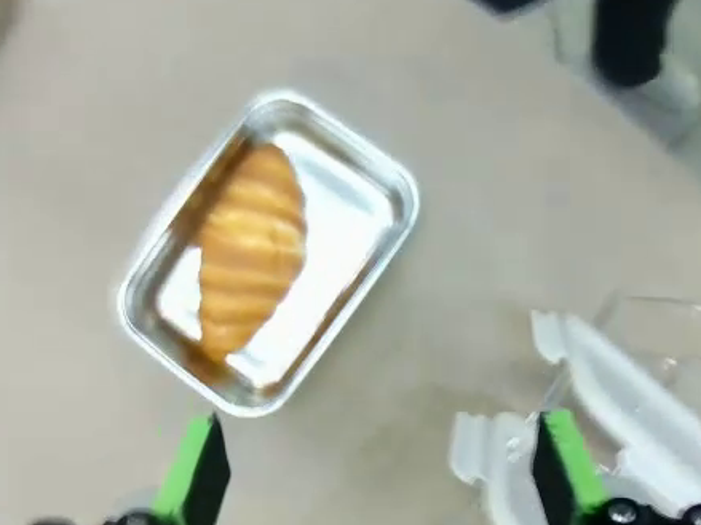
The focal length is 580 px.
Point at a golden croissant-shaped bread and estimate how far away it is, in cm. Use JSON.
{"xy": [253, 232], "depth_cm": 36.1}
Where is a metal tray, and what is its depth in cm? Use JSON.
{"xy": [360, 193], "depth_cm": 40.4}
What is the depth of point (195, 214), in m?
0.370
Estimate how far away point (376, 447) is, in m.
0.391
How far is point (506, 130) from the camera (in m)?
0.407
